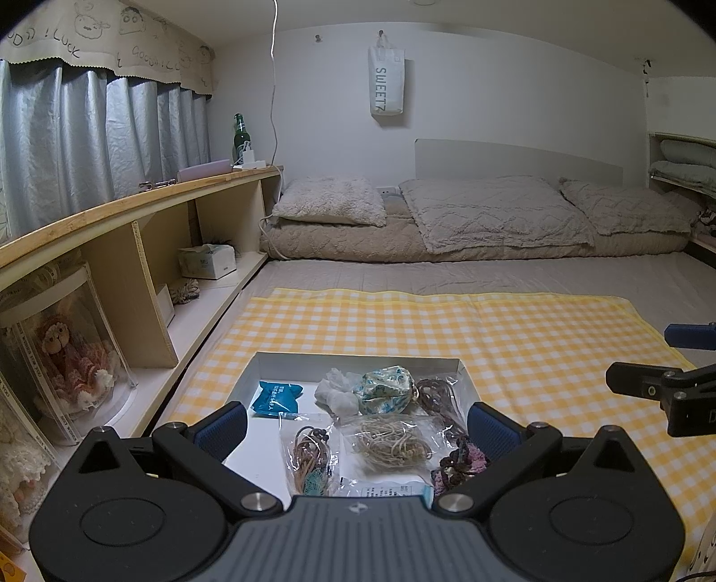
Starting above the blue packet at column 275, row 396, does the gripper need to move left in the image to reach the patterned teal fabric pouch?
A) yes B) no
B

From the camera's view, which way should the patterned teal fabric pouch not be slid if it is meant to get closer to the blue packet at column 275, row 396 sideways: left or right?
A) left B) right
B

